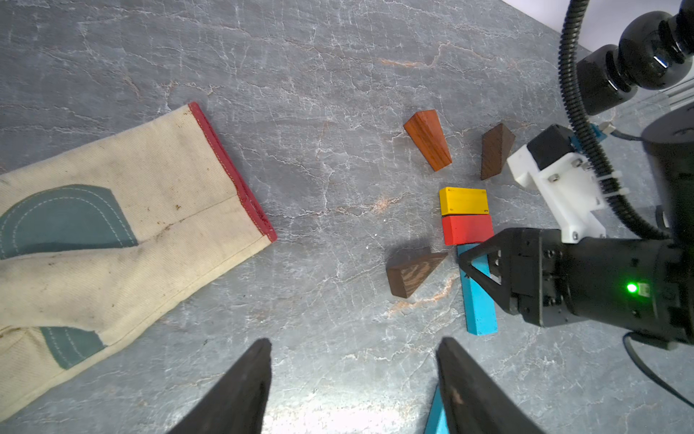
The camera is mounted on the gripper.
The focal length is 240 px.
- how far in front of the tool tip is the beige glove @ column 112, row 240, along the approach
- around 88 millimeters
- Please report the left/right offset of the beige glove @ column 112, row 240 from the gripper.
- 174 millimeters to the left
